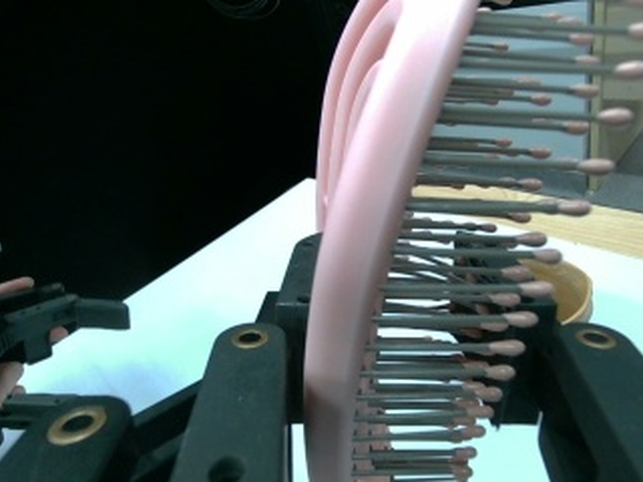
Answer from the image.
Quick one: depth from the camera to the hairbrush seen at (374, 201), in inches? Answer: Roughly 2.1 inches.
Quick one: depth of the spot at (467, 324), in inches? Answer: Roughly 2.9 inches.
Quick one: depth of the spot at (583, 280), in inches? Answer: Roughly 10.1 inches.
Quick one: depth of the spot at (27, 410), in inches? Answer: Roughly 10.8 inches.
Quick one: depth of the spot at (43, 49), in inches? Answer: Roughly 40.5 inches.
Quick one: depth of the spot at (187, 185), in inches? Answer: Roughly 55.0 inches.
